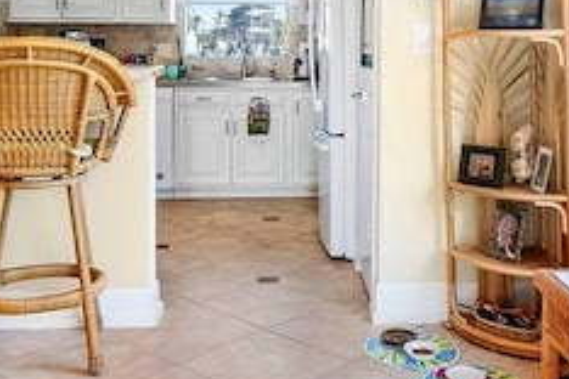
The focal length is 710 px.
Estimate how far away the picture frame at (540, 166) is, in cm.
273.2
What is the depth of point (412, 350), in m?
2.701
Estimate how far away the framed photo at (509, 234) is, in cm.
283.4
